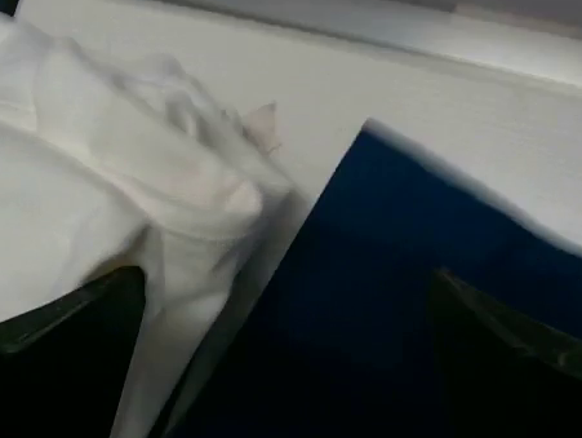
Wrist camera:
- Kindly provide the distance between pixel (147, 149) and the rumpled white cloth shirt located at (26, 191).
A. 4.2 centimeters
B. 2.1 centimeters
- A
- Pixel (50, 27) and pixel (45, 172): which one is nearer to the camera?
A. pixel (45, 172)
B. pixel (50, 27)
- A
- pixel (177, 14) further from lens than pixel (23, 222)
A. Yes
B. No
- A
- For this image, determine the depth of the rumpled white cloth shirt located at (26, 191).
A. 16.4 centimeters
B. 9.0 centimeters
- A
